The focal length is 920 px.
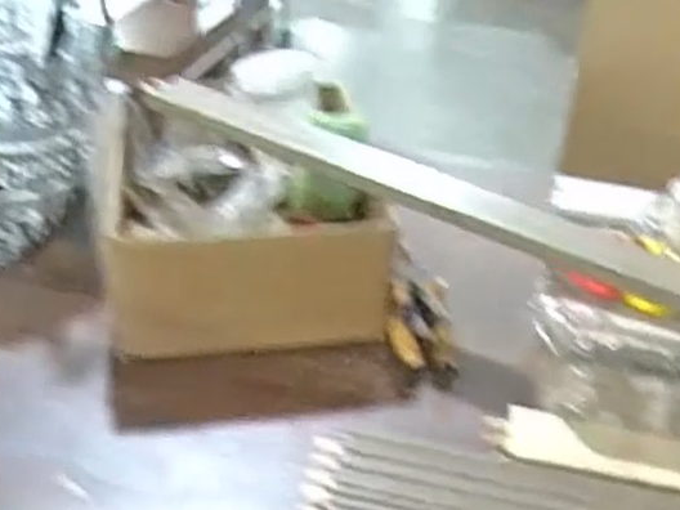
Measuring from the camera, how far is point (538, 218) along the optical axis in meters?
0.855

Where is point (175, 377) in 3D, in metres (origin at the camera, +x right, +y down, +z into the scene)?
(-0.140, 0.105, 0.794)

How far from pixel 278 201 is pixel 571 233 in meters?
0.283

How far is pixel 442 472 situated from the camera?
649 millimetres

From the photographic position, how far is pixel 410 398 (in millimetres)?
785

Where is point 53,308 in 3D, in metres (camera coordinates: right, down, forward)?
(-0.270, 0.050, 0.877)

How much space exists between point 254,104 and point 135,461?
0.383 meters

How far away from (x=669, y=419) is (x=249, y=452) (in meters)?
0.326

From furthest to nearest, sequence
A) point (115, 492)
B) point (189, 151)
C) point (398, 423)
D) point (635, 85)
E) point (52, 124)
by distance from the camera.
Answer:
point (635, 85), point (189, 151), point (52, 124), point (398, 423), point (115, 492)

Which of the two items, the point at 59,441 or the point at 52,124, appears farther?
the point at 52,124

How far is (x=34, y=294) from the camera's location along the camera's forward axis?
881 millimetres

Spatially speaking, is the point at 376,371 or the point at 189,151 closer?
the point at 376,371

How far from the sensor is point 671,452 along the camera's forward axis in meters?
0.712

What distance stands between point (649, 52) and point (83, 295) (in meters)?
0.801

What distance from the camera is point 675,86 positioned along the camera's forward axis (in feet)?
3.956

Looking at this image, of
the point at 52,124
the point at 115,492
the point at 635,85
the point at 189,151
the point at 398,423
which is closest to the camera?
the point at 115,492

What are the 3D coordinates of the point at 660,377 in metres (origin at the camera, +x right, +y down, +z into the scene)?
(0.238, 0.092, 0.683)

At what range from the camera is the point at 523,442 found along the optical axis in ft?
2.283

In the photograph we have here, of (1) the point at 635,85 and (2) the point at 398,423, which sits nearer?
(2) the point at 398,423

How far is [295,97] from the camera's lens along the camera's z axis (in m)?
0.929

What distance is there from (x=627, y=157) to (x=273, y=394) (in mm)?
691

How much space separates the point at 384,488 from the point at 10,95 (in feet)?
1.565

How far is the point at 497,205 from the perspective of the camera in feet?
2.847
